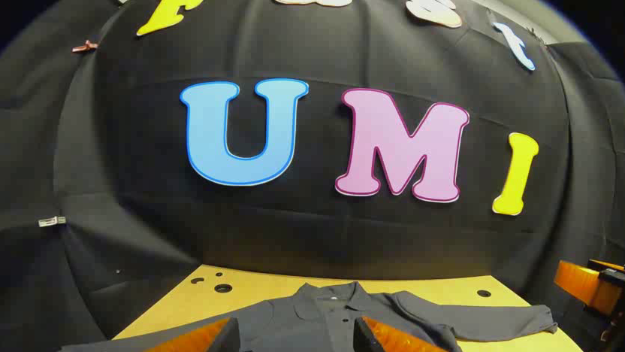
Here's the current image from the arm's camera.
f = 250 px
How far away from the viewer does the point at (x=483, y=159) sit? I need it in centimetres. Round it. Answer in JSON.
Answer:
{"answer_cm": 54}
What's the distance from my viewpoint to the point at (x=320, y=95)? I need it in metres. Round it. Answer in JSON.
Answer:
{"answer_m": 0.54}
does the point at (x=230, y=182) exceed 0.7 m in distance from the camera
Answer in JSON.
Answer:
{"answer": false}
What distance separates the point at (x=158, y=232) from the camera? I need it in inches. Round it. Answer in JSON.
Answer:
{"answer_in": 25}
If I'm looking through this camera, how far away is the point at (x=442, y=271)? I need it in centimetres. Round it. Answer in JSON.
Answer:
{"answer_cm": 63}
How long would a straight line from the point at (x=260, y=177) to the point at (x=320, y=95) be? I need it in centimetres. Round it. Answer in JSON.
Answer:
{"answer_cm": 27}
